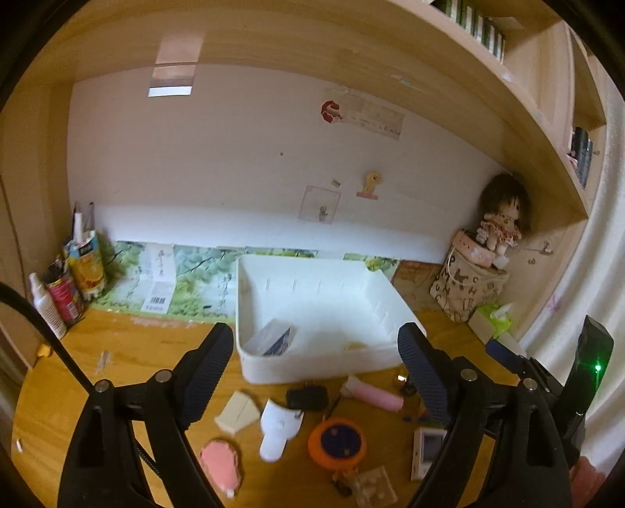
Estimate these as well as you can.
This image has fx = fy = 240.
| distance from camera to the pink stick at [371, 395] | 32.2 centimeters. |
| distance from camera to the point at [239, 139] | 35.4 centimeters. |
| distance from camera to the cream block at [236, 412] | 25.4 centimeters. |
